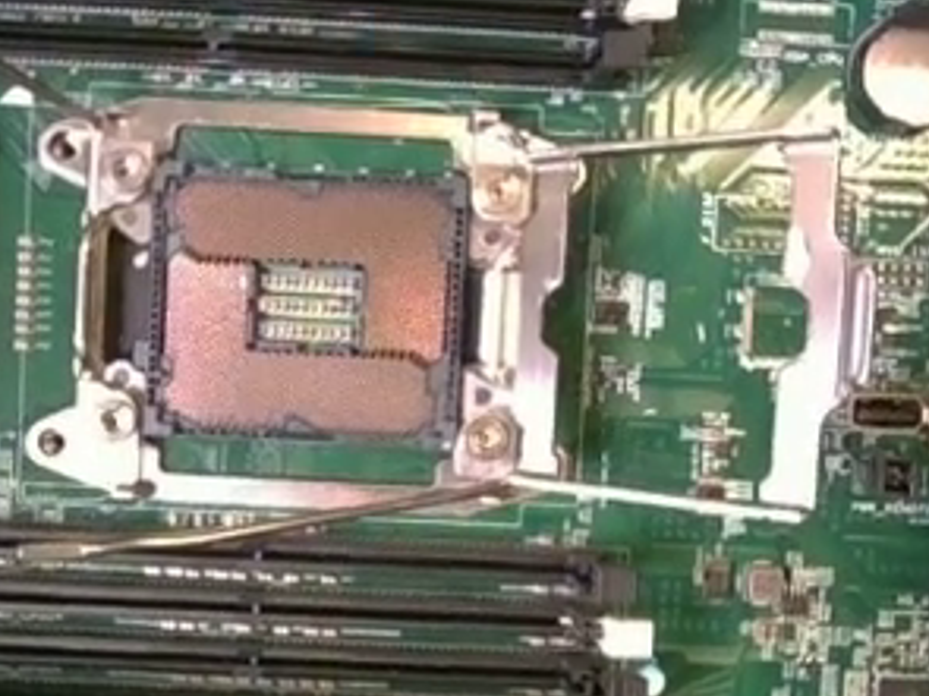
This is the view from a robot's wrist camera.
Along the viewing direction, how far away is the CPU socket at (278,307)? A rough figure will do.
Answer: 0.24 metres
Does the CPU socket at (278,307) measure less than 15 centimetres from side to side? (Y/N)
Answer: Y
